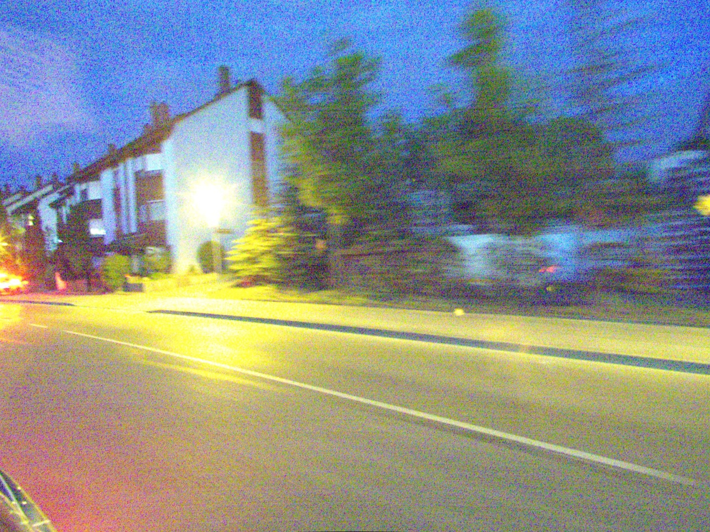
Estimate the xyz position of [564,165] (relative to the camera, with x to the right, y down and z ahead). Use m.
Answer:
(4.59, -2.15, 9.70)

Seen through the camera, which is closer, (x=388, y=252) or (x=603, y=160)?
(x=603, y=160)

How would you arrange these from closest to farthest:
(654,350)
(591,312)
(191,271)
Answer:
(654,350)
(591,312)
(191,271)

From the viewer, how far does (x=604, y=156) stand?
9.88 metres

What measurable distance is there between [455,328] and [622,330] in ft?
9.74

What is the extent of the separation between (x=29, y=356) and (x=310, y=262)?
34.1 ft

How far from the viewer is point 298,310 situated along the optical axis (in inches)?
520

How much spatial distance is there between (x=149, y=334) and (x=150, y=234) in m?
16.8

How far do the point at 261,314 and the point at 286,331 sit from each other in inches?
111

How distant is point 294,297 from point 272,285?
2.55 metres

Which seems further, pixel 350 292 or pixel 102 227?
pixel 102 227

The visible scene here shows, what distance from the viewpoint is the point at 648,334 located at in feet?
24.8

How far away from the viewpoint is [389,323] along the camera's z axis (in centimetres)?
1010

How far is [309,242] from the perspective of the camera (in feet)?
58.8

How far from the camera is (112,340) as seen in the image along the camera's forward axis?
9816mm

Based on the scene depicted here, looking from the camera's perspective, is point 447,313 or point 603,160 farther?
point 447,313

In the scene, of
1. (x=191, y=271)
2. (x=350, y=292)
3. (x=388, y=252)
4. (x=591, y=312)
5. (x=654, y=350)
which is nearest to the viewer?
(x=654, y=350)

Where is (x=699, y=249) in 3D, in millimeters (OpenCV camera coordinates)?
(12482, -571, 15990)

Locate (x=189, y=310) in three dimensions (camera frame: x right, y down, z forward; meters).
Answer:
(-5.59, 1.48, 14.94)

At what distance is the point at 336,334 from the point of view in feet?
32.3

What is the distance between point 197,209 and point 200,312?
41.1 ft

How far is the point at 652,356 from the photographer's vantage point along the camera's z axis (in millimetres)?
6201

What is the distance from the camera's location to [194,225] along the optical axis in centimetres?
2507
